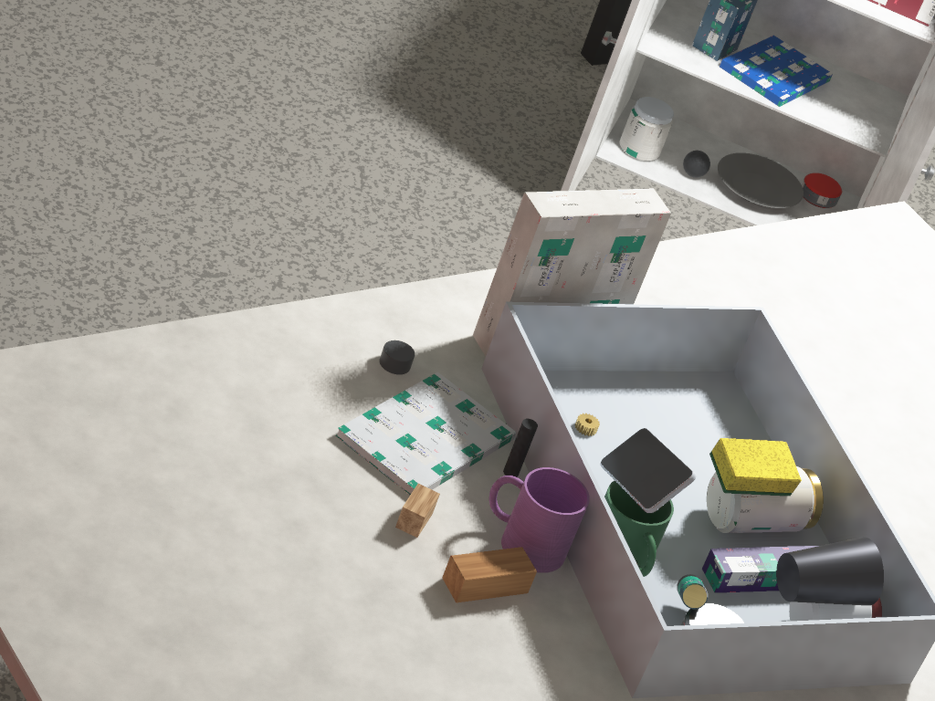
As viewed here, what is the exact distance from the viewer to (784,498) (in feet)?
10.406

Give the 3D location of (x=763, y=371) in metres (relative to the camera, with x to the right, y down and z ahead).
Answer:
(0.417, 0.029, 3.407)

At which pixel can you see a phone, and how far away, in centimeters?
[647,470], 304.3 centimeters

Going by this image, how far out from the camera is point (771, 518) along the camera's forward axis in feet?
10.403

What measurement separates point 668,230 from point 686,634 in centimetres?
210.9

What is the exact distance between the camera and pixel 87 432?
301.2cm

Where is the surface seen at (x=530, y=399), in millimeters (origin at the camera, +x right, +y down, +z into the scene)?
(82, 64, 3189)

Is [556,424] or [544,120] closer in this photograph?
[556,424]

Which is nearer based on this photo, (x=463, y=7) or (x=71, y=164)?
(x=71, y=164)

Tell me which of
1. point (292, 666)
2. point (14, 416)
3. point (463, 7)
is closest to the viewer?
point (292, 666)

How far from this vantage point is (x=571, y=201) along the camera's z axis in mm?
3247

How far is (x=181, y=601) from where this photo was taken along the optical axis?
2.833 m

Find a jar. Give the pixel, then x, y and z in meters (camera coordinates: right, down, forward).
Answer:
(766,507), at (0.390, 0.206, 3.161)

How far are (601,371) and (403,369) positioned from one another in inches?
12.01

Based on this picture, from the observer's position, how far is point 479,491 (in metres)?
3.133

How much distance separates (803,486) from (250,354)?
29.55 inches

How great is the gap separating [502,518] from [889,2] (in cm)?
201.1

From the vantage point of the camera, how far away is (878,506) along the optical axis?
3.144 metres

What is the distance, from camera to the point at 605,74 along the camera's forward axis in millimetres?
4600
